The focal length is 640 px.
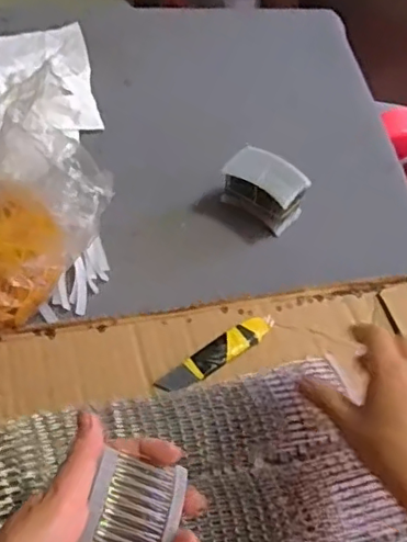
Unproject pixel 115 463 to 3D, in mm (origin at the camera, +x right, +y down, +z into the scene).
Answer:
(-50, 110, 349)

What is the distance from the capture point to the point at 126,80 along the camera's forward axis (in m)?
0.73

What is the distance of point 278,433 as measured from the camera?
459 millimetres

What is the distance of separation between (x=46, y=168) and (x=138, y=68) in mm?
292

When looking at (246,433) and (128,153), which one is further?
(128,153)

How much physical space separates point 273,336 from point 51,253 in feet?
0.62

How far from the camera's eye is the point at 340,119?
2.363 feet

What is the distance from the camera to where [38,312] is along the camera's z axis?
0.50 metres

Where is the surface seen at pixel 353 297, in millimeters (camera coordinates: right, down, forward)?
(128, 25, 559)

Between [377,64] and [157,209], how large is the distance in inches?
36.14

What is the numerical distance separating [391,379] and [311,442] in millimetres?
106

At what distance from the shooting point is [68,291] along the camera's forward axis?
1.712 ft

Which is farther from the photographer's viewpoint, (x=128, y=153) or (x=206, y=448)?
(x=128, y=153)

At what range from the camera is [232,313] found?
52.6 cm

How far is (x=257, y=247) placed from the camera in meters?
0.59

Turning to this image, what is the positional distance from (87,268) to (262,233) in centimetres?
16.8

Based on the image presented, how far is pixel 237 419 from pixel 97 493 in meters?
0.15

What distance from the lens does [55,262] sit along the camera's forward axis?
0.50 m

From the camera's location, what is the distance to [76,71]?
0.70 meters

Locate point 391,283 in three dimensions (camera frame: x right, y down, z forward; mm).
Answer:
(163, 14, 575)
